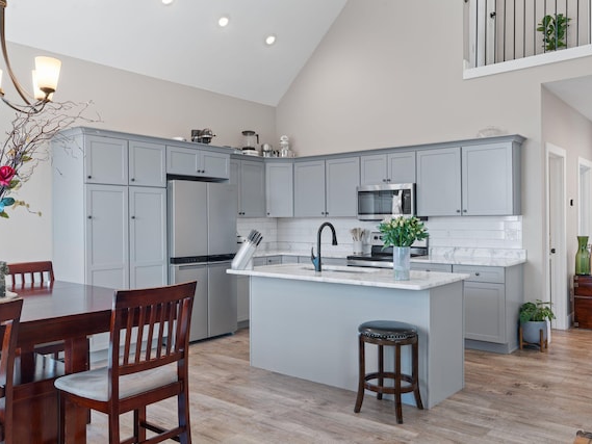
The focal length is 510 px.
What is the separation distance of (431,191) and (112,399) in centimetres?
440

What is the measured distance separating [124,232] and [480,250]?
12.6 feet

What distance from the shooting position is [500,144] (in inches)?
208

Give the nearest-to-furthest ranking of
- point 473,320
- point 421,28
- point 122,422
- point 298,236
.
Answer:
point 122,422
point 473,320
point 421,28
point 298,236

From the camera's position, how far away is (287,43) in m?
6.87

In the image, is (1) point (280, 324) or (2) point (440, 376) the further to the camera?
(1) point (280, 324)

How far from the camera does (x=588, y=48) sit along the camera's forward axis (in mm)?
5015

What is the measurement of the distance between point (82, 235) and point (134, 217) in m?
0.57

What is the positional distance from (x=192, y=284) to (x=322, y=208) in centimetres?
437

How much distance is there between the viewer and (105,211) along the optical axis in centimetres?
483

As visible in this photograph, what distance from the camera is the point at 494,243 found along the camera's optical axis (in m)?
5.64

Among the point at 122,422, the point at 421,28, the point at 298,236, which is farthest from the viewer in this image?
the point at 298,236

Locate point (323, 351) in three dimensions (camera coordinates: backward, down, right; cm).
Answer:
(-402, 103, 22)

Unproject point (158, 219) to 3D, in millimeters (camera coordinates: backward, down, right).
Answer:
(-5303, -22, -1441)

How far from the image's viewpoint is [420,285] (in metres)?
3.32

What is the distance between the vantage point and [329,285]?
3996 millimetres

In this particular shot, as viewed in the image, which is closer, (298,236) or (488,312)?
(488,312)

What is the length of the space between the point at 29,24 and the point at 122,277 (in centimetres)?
251

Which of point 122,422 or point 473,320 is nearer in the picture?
point 122,422

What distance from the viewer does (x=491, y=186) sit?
535 cm

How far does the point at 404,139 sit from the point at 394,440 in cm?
421

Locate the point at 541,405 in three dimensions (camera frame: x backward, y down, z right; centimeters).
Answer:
(-356, 129, 173)

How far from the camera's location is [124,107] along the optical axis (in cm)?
563
